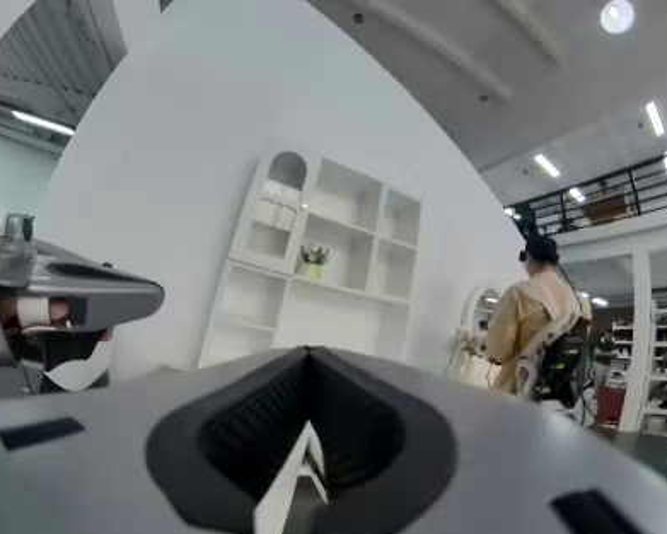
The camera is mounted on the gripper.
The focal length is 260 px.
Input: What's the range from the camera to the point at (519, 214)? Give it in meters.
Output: Approx. 4.58 m
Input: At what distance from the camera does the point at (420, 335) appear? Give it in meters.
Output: Approx. 1.74 m
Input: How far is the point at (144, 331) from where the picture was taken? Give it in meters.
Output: Approx. 1.07 m
